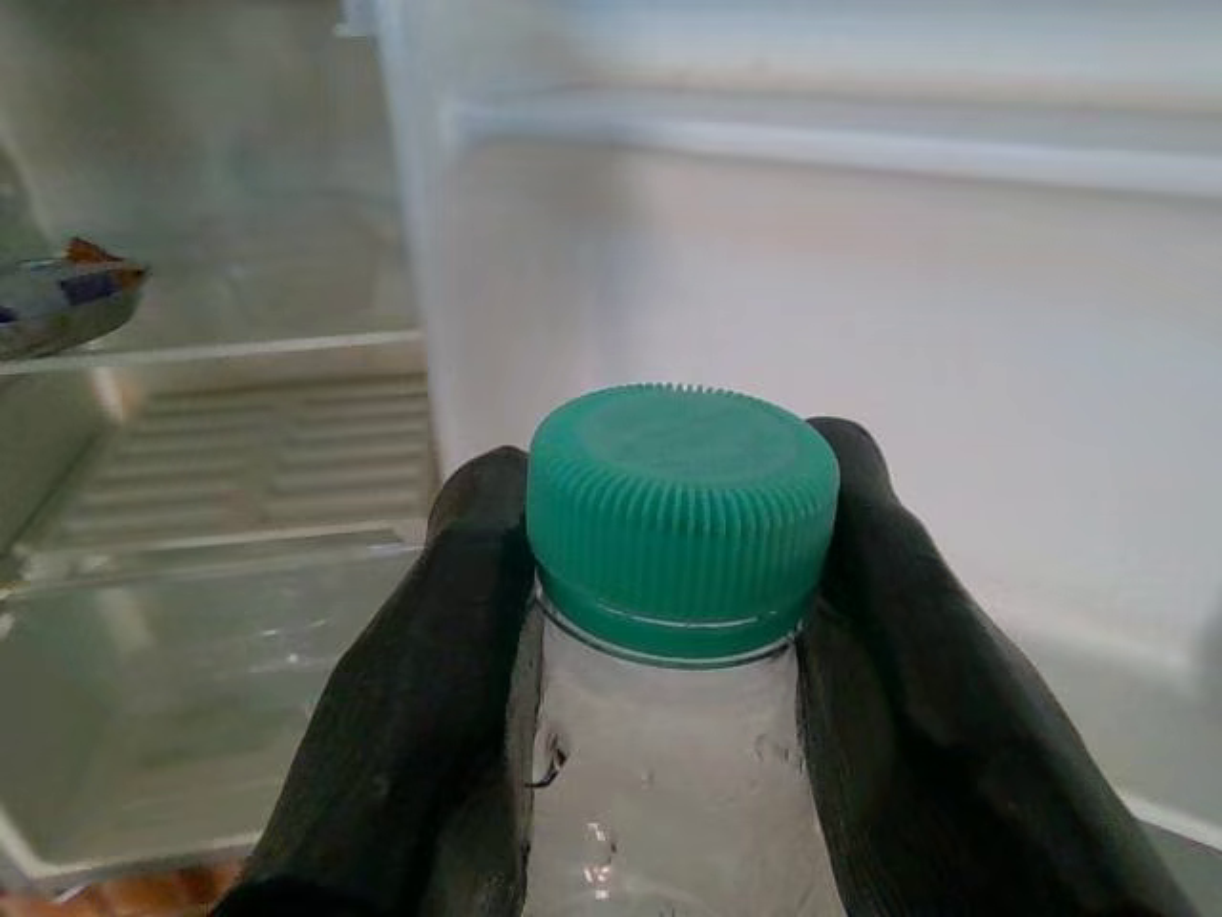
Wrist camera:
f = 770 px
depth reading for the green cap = 6.4cm
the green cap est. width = 2.8cm
